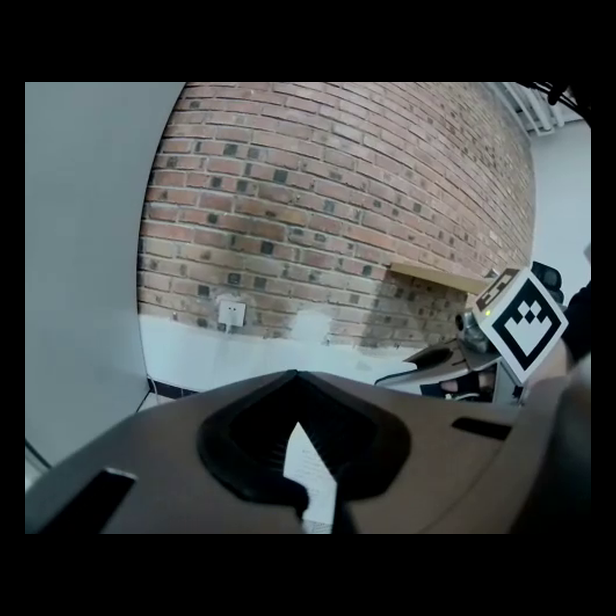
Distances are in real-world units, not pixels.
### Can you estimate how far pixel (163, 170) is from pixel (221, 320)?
55.6 cm

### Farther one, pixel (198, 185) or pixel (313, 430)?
pixel (198, 185)

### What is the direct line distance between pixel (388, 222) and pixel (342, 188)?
21.8 cm

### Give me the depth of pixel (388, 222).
57.6 cm

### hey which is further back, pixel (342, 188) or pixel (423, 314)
pixel (423, 314)

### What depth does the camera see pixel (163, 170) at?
35.5 cm

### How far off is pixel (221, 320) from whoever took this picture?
57.1 cm

